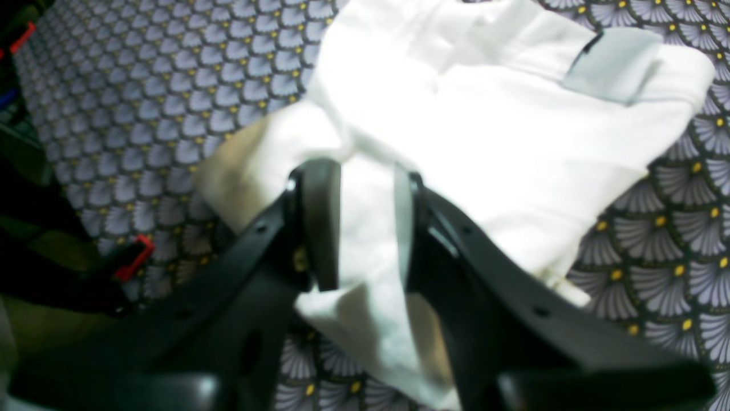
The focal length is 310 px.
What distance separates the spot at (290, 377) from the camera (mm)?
approximately 180 mm
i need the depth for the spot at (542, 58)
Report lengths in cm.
approximately 20 cm
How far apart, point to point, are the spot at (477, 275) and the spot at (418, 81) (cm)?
approximately 17 cm
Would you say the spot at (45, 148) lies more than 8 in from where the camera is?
yes
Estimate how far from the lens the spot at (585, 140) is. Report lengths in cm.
approximately 18 cm
